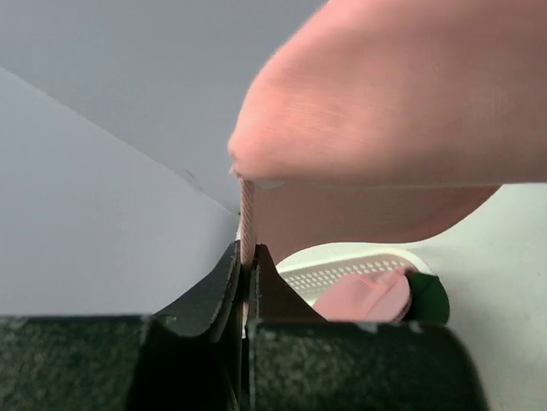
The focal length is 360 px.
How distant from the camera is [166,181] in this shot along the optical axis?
0.823 m

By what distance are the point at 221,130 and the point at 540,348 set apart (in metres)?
0.572

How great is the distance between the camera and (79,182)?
676 mm

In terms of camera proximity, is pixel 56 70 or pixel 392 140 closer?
pixel 392 140

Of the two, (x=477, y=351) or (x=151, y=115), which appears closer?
(x=477, y=351)

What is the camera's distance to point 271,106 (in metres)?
0.104

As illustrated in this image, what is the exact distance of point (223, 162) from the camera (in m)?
0.777

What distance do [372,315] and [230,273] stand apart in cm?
26.8

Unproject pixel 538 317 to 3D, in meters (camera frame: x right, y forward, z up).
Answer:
(0.283, 0.385, -0.119)

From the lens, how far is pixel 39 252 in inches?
23.57

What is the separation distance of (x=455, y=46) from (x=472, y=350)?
1.363 feet

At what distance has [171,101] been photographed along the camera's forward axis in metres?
0.647

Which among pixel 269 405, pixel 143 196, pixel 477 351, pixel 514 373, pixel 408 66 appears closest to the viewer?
pixel 269 405

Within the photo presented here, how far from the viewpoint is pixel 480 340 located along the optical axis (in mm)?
410

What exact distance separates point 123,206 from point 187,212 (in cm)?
15.7

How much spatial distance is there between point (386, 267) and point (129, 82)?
52.1 cm

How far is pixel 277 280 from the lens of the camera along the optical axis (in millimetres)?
102

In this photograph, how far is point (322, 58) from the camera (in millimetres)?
101

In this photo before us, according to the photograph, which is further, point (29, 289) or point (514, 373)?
point (29, 289)

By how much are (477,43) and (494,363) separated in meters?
0.407

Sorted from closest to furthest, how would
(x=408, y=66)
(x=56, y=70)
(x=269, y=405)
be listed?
(x=269, y=405), (x=408, y=66), (x=56, y=70)

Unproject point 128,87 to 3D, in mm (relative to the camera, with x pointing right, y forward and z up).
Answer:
(-259, 636, 211)

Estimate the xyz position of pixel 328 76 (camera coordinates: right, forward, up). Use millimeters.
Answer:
(15, 101, 36)
